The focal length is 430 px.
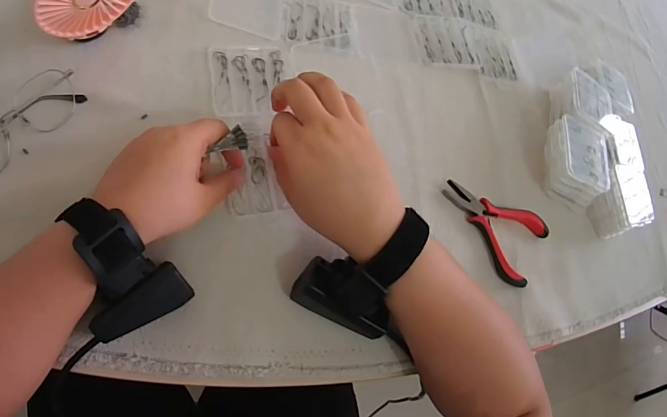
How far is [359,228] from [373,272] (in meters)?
0.029

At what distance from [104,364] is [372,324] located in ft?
0.607

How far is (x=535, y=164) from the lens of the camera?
1.386 feet

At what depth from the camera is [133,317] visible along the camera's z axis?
0.245 meters

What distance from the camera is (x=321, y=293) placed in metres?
0.279

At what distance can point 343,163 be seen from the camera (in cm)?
26.5

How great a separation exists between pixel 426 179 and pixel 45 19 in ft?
1.123

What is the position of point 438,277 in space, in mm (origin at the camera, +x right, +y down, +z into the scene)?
(67, 45, 264)

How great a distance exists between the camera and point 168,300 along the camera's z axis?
10.12 inches

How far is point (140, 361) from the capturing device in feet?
0.848

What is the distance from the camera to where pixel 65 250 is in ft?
0.696

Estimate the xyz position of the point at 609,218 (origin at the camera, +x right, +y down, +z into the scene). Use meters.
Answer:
(0.313, 0.026, 0.411)

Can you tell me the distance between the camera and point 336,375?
301 millimetres

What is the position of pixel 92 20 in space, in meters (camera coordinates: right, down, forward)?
(-0.189, -0.146, 0.276)

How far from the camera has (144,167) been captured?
0.760ft
